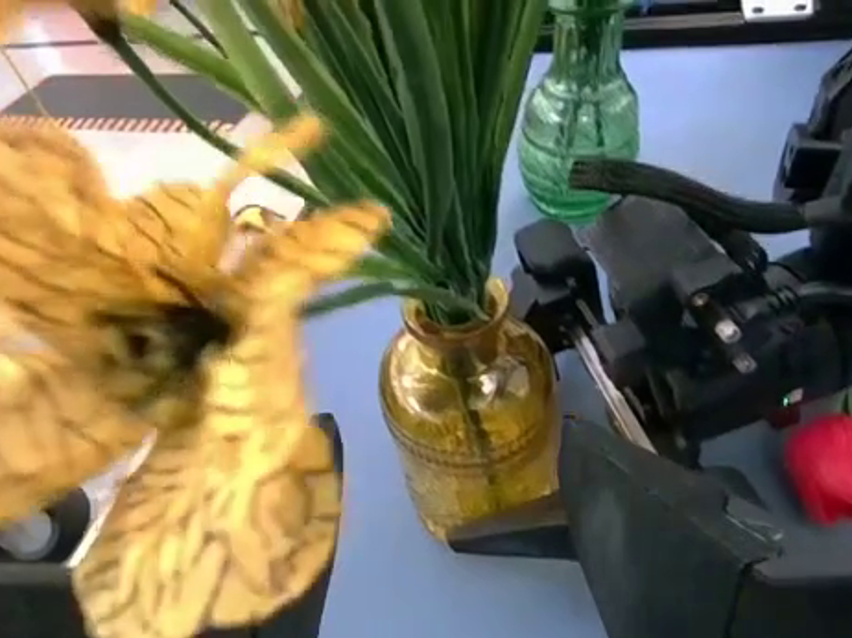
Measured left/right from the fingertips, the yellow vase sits 12 millimeters to the right.
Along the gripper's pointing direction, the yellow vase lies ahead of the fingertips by 79 millimeters.
